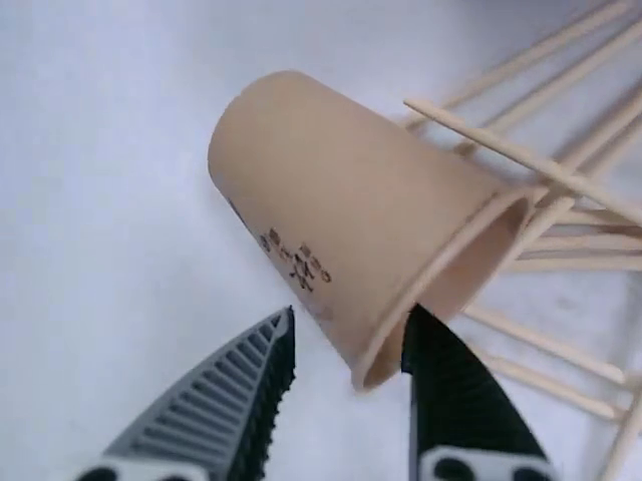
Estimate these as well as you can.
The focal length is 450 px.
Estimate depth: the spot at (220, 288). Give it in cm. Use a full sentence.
The spot at (220, 288) sits 22.1 centimetres from the camera.
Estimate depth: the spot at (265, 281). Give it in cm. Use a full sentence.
The spot at (265, 281) sits 21.1 centimetres from the camera.
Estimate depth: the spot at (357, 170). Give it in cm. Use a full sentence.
The spot at (357, 170) sits 12.2 centimetres from the camera.
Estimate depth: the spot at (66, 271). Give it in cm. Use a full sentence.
The spot at (66, 271) sits 25.6 centimetres from the camera.
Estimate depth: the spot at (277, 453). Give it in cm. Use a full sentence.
The spot at (277, 453) sits 22.5 centimetres from the camera.
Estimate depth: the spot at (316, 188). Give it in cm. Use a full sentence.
The spot at (316, 188) sits 12.6 centimetres from the camera.
